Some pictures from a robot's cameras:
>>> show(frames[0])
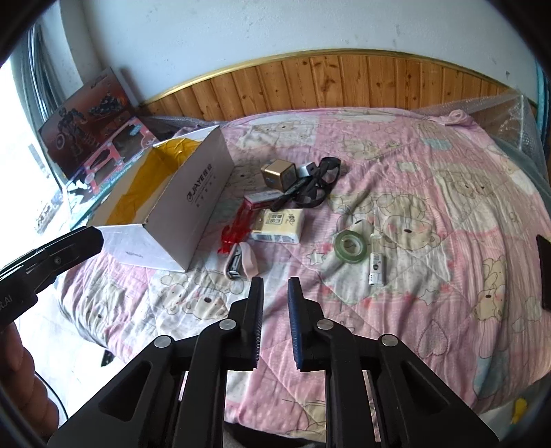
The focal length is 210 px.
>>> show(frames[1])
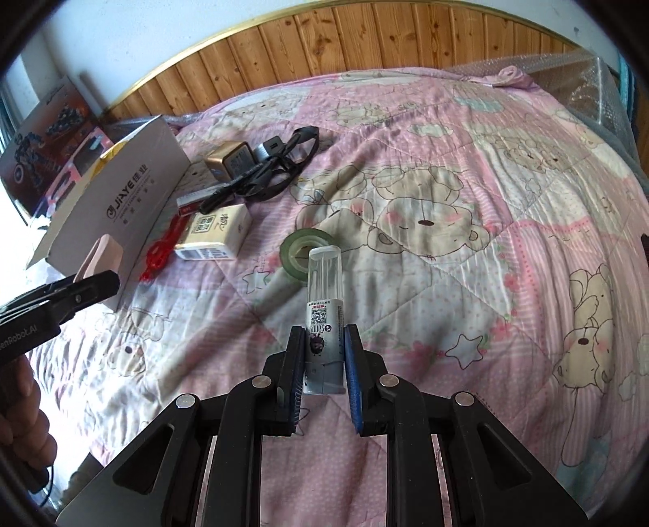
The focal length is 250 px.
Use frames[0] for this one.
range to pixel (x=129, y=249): 32cm
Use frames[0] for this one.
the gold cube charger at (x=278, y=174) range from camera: 38cm
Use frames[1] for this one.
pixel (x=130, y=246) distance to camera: 27cm
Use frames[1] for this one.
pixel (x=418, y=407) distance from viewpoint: 6cm
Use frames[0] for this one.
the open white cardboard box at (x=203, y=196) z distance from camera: 39cm
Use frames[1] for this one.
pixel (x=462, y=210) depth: 20cm
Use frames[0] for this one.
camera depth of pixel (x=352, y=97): 58cm
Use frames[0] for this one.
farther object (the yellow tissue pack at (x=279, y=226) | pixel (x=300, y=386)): the yellow tissue pack at (x=279, y=226)
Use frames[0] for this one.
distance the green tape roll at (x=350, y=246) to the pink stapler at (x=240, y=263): 16cm
